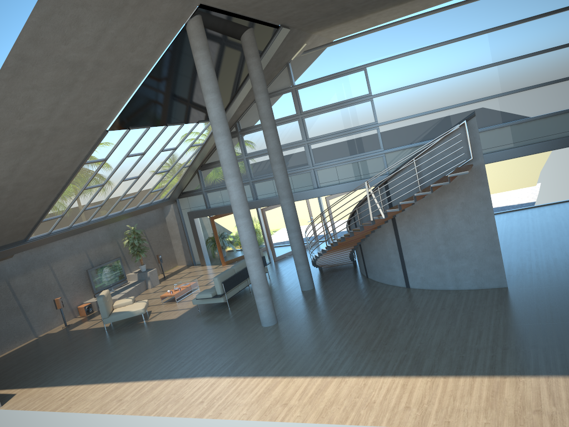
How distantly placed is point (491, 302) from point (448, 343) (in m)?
1.83

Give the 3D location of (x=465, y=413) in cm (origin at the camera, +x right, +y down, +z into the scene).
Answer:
(231, 255, 628)

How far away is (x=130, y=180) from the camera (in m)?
15.6

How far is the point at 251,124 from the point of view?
1746 cm

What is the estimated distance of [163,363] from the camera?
1049 cm

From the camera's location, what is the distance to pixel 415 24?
14706 millimetres

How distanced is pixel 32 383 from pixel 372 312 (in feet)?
25.7

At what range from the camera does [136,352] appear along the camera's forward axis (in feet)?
38.1

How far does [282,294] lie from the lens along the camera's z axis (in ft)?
43.9

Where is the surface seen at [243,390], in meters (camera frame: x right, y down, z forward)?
(-0.70, 3.00, 8.39)

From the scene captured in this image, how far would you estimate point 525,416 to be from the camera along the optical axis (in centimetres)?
595

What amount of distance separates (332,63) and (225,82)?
146 inches

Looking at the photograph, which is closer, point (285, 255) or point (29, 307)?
point (29, 307)

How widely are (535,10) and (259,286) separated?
10.9 metres

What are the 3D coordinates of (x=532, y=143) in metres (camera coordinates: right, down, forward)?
(7.26, -2.06, 14.43)

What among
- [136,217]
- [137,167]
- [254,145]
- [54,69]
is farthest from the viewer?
[136,217]

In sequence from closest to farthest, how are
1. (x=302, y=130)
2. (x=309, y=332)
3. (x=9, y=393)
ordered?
(x=309, y=332)
(x=9, y=393)
(x=302, y=130)

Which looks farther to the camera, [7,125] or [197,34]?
[197,34]

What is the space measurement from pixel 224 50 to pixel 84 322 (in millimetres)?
9477

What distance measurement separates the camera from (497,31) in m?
14.2

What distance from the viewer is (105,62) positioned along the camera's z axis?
9705 millimetres

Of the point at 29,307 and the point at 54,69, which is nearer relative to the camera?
the point at 54,69

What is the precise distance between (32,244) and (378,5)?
12.1 m
